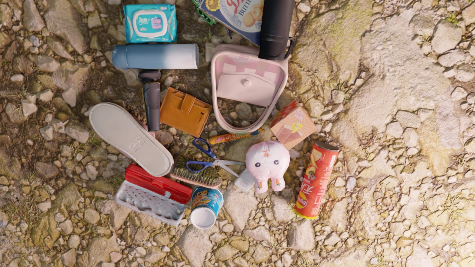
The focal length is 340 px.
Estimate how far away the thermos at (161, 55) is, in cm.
87.3
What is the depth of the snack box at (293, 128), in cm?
89.6
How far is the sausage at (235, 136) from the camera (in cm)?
94.9
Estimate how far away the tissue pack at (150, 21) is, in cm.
85.4
